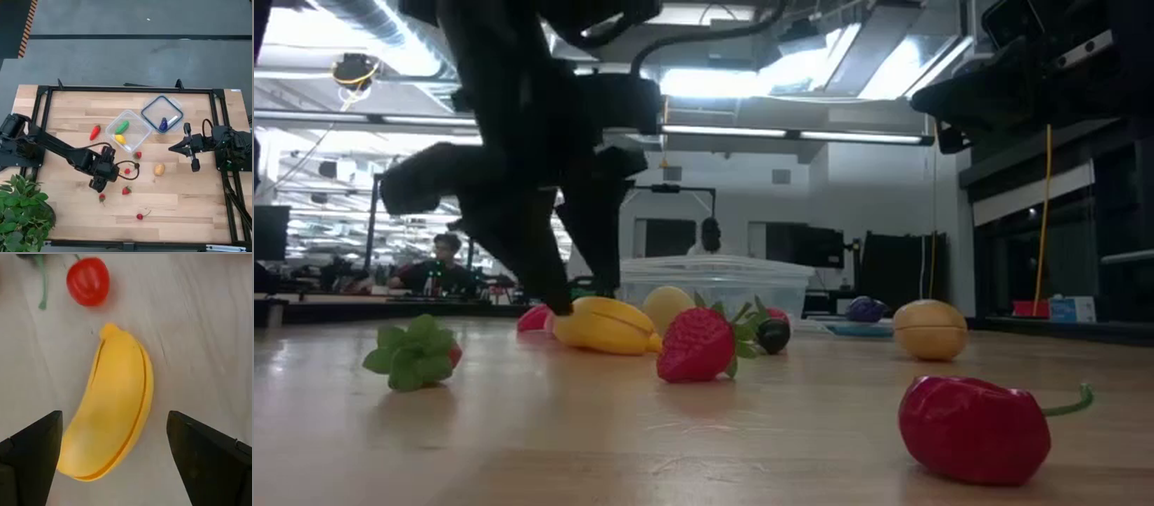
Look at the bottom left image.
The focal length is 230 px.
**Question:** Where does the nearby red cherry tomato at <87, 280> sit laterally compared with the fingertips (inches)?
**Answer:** 0.6 in to the left

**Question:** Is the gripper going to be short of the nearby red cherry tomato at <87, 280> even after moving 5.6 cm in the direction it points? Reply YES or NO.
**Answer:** NO

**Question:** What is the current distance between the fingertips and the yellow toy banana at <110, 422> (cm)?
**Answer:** 0.4 cm

